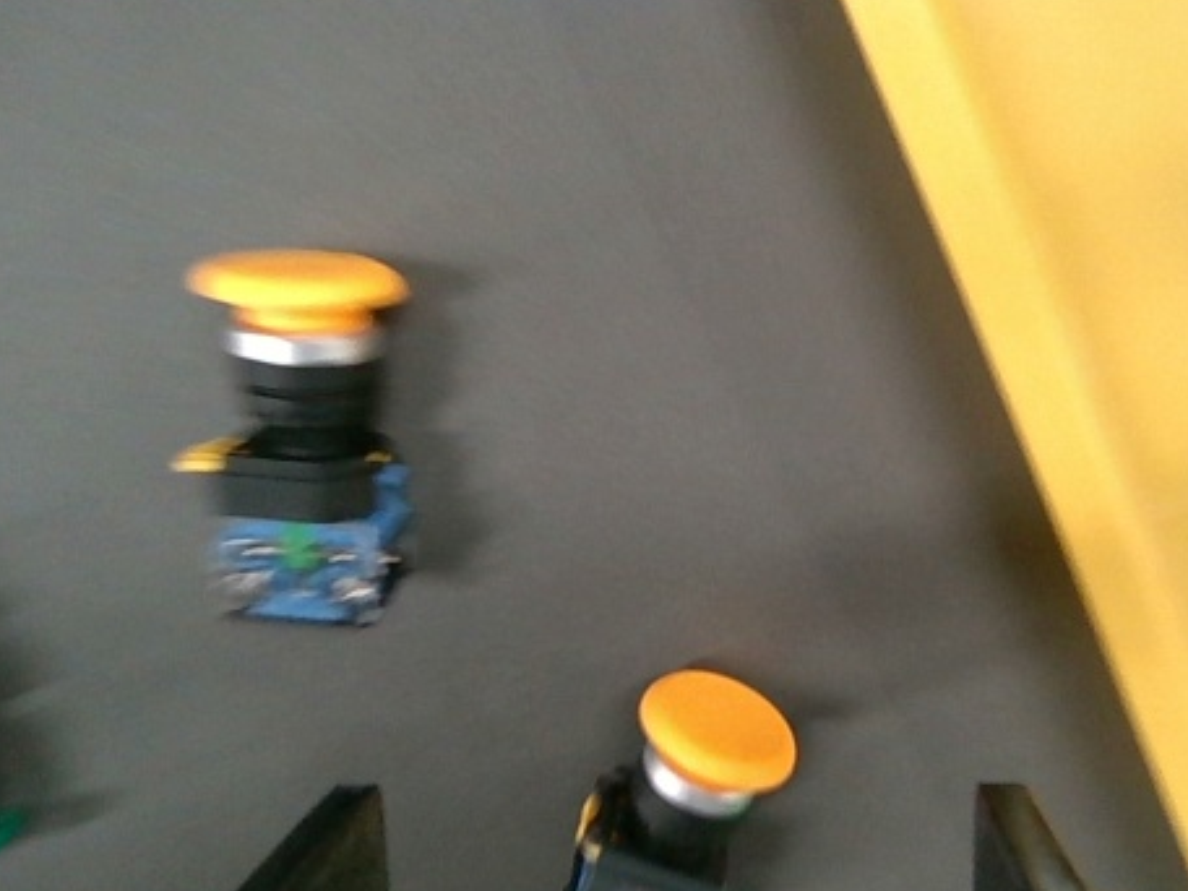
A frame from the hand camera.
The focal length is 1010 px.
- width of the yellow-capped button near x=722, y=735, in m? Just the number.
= 0.038
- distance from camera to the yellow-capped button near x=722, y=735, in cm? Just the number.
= 23.1
